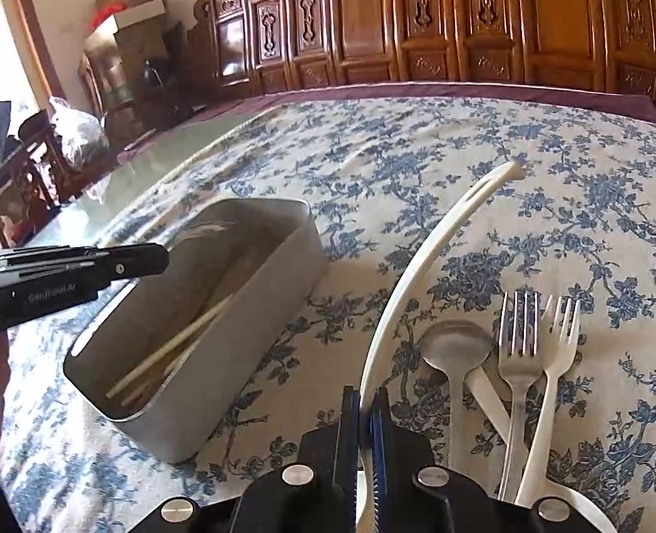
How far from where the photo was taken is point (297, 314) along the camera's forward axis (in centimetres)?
28.2

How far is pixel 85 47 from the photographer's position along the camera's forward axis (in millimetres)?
1629

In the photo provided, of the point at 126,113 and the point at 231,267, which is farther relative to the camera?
the point at 126,113

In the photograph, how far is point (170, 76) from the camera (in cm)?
170.9

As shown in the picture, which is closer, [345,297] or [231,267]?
[345,297]

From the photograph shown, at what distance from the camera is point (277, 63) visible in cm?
153.0

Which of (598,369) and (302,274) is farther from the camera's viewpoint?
(302,274)

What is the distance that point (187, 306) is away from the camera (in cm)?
32.4

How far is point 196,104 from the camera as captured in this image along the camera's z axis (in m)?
1.885

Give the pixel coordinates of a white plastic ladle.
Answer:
(429, 259)

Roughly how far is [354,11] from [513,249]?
1.357m

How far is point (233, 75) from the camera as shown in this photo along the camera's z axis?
5.605 ft

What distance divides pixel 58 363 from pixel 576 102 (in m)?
1.193

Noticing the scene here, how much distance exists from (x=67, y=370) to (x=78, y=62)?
2.309 m

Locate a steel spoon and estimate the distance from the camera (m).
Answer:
(454, 359), 0.216 m

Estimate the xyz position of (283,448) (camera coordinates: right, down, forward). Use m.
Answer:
(-0.027, 0.101, 0.199)

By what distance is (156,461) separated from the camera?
8.25 inches

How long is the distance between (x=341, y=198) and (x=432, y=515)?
359 mm

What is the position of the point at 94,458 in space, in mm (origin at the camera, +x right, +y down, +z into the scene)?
(-176, 134, 219)

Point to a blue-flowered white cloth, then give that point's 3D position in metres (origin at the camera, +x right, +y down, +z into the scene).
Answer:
(648, 359), at (0.194, 0.052, 0.169)
